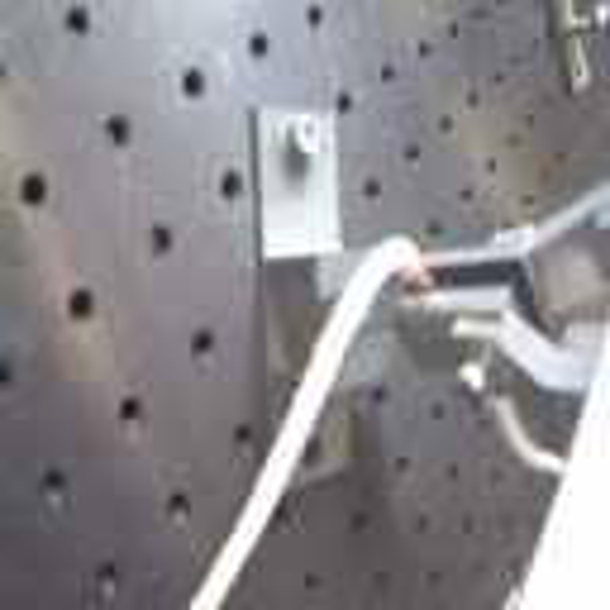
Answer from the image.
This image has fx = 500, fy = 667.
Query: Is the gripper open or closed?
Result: It isn't possible to tell, because no gripper fingers can be clearly made out in the photo.
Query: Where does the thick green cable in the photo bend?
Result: The thick cable is white, not green, and it bends near the metal bracket assembly.
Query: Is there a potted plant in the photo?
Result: No, there is no potted plant in view.
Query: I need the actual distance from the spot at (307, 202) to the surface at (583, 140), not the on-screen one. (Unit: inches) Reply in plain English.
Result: The distance is about 9.2 inches.
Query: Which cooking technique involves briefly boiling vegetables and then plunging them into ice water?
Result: That technique is called blanching.
